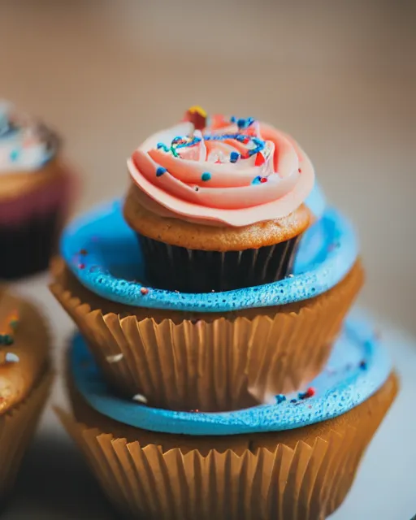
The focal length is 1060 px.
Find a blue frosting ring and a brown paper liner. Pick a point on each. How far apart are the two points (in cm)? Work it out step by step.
Blue frosting ring: at (282, 416), depth ≈ 25.0 cm
Brown paper liner: at (229, 465), depth ≈ 25.2 cm
Offset across the image ≈ 1.7 cm
Depth offset = 25.2 - 25.0 = 0.2 cm
Straight-line distance = √(offset across the image² + depth offset²) = √(1.7² + 0.2²) = 1.7 cm
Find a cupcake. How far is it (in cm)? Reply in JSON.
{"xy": [205, 323], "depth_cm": 24.7}
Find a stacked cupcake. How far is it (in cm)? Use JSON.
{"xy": [221, 331], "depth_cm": 24.8}
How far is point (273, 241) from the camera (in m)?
0.25
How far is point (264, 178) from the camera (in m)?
0.25
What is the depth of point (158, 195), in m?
0.25
